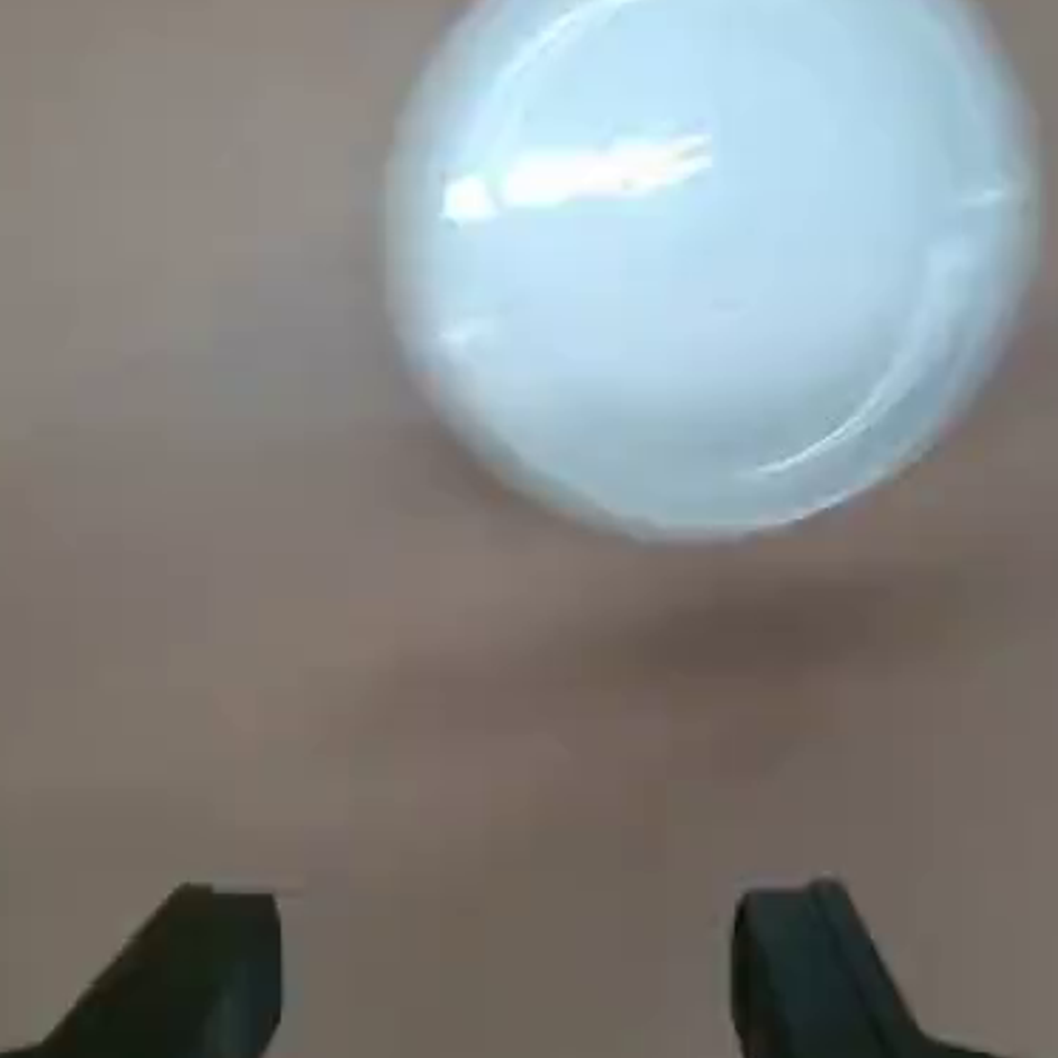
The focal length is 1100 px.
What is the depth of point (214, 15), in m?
0.34
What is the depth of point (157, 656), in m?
0.39
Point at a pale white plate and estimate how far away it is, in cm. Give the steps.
Position in the image: (710, 182)
Opposite edges: (387, 215), (1033, 215)
Size in the image = 1033 - 387 = 646 px
Physical size ≈ 20.2 cm
Distance from the camera = focal length * physical size / size in the image = 1100 * 20.2 / 646 = 34.4 cm
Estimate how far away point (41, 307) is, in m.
0.36
